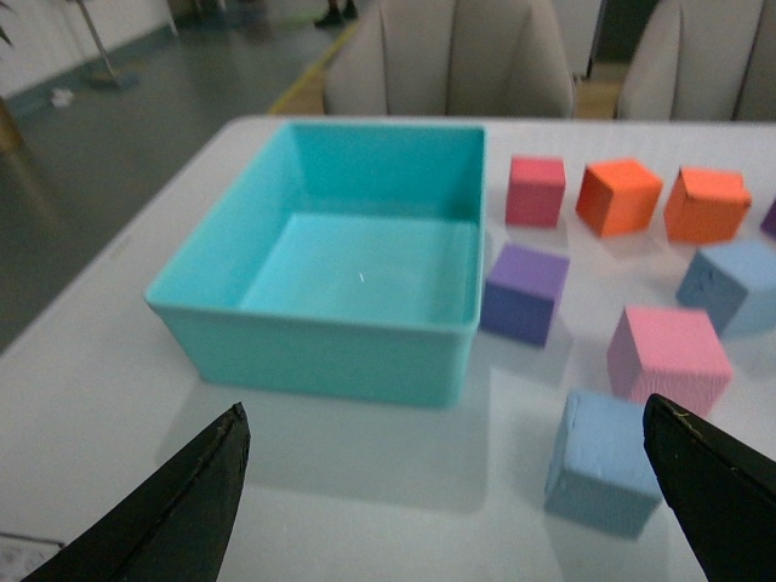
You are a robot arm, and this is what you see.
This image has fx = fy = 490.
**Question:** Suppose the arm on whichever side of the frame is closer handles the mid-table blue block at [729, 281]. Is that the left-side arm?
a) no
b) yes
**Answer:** a

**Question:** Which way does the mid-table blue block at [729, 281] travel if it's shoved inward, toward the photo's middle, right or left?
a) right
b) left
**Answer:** b

